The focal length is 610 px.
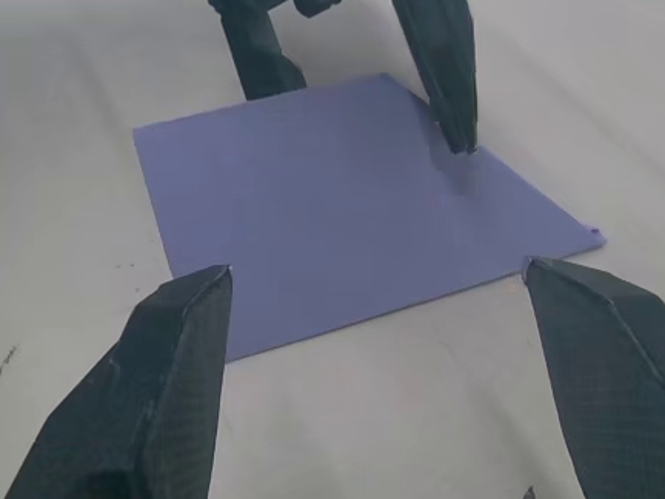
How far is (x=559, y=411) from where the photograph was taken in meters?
0.094

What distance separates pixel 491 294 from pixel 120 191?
13.9 cm

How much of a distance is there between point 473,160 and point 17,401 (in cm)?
17.5

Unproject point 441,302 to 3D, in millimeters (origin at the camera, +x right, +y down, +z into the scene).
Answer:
(36, 17, 199)

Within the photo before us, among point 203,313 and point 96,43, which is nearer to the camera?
point 203,313

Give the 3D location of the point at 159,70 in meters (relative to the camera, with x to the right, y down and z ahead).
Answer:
(-0.078, -0.081, 0.266)

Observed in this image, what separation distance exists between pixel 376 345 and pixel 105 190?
11.7cm

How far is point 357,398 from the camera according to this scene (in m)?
0.179

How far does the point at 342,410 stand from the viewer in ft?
0.580

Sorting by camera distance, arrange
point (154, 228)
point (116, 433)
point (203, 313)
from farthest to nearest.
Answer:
point (154, 228), point (203, 313), point (116, 433)

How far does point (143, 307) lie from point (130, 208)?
0.150 meters

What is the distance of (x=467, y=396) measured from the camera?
0.182 meters

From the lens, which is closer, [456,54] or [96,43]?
[456,54]

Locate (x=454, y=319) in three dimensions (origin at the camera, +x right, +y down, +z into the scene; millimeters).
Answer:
(39, 22, 196)

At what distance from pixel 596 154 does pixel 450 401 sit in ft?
0.420

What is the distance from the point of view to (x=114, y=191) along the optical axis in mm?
225

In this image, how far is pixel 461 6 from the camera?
0.189m

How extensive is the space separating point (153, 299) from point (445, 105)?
0.142 metres

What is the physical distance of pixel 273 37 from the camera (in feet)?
0.777

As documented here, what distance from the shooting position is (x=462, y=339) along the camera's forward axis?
19.2 centimetres

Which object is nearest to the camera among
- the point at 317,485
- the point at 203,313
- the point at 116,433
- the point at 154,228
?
the point at 116,433

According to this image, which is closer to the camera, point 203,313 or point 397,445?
point 203,313

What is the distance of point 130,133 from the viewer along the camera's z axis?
24.3cm
